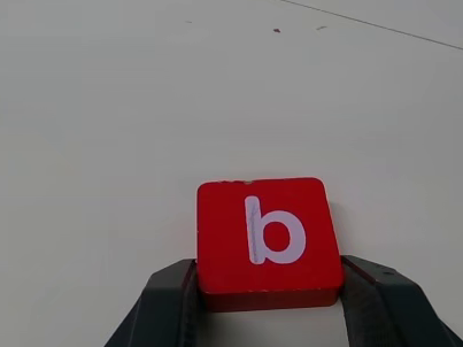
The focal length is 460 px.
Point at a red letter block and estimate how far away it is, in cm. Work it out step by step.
Position in the image: (268, 248)
Edges: (198, 247), (335, 241)
Size in pixels = sqrt((335 - 198)^2 + (247 - 241)^2) = 137 px
Actual size ≈ 3.0 cm
Distance = focal length * actual size / size in pixels = 460 * 3.0 / 137 = 10.1 cm
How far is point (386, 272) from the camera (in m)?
0.09
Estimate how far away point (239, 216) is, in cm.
10.1
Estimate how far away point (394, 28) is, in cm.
18.4
